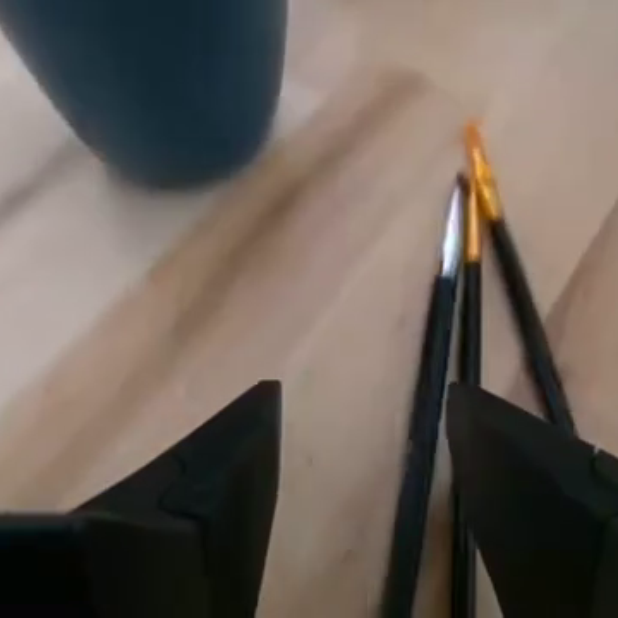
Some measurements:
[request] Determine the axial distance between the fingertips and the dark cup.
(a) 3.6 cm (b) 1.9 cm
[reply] a
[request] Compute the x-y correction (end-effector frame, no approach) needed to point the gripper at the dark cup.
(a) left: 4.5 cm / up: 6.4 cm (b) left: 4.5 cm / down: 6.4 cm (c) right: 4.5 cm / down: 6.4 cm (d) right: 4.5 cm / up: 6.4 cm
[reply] a
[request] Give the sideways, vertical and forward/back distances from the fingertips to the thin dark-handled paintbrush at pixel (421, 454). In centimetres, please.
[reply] right: 1.3 cm / down: 1.6 cm / forward: 0.8 cm
